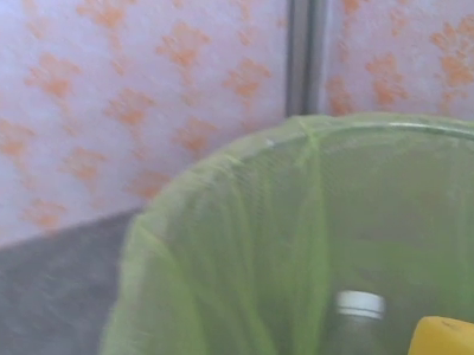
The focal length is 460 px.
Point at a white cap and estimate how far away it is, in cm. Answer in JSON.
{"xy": [354, 303], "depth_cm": 35.5}
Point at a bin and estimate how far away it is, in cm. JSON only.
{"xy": [426, 212], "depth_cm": 29.7}
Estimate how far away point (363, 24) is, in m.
0.428
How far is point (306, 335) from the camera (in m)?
0.353
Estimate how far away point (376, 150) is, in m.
0.281
